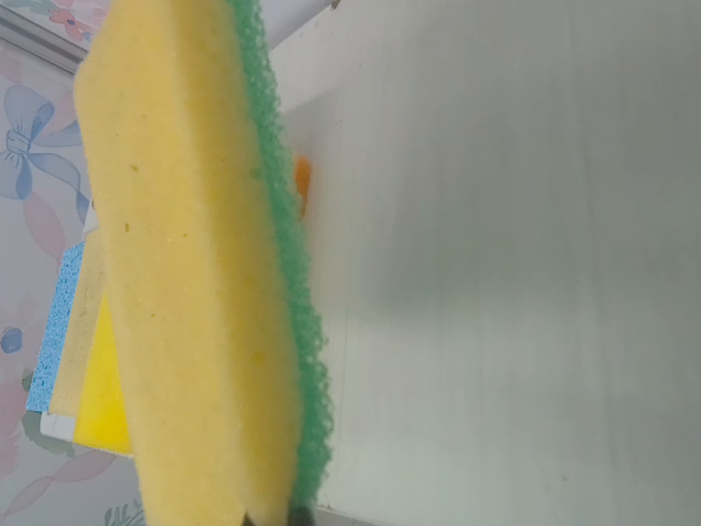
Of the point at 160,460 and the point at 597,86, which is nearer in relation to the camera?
the point at 160,460

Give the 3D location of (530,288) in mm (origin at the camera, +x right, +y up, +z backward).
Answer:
(44, -6, -139)

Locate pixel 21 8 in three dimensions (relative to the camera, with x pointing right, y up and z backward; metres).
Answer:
(-0.414, 0.300, -0.586)

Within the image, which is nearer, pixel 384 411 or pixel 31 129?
pixel 384 411

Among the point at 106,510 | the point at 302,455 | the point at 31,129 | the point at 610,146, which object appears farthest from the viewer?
the point at 106,510

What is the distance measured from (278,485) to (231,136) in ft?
0.18

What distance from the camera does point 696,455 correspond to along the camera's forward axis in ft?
0.36

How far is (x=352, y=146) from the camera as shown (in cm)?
20.2

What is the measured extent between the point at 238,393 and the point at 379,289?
9.6 cm

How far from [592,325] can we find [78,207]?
715 mm

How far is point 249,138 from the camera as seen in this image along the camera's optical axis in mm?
88

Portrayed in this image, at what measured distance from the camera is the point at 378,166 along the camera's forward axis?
0.618 feet

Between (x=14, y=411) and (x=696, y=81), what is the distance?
2.426 ft

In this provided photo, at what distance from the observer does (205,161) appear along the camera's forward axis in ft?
0.28

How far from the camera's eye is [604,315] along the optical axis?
0.413 feet

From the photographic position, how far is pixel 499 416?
13.6cm

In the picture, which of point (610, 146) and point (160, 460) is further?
point (610, 146)

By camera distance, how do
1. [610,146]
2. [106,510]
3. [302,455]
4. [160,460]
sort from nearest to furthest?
[302,455]
[160,460]
[610,146]
[106,510]

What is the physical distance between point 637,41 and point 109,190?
0.14 meters

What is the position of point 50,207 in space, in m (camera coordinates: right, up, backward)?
(-0.414, 0.071, -0.654)

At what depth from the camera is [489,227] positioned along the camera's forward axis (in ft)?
0.50

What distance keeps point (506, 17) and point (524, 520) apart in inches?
5.23

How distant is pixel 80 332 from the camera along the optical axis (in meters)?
0.30
